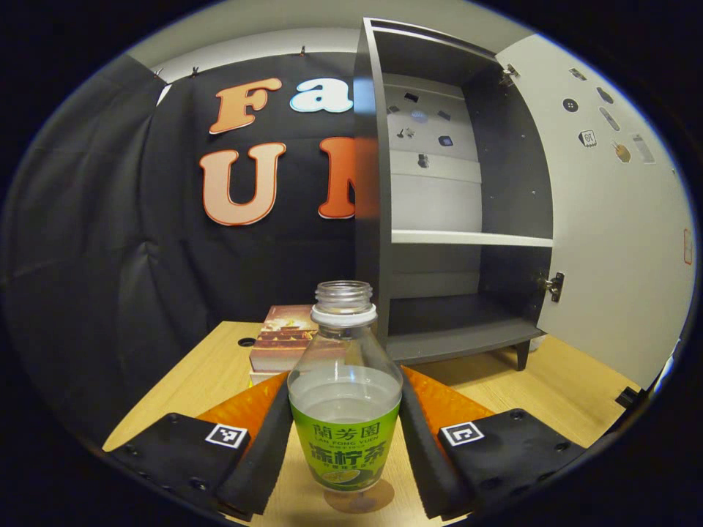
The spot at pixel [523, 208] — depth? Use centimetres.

Roughly 41.2 centimetres from the viewpoint.

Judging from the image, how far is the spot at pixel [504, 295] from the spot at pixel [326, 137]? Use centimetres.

74.1 centimetres or so.

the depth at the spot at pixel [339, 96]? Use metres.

Looks like 0.641 metres.

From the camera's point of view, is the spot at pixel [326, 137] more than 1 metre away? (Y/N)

N.

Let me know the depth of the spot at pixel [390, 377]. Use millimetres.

109 millimetres or so.

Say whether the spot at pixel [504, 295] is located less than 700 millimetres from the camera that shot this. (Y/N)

Y.

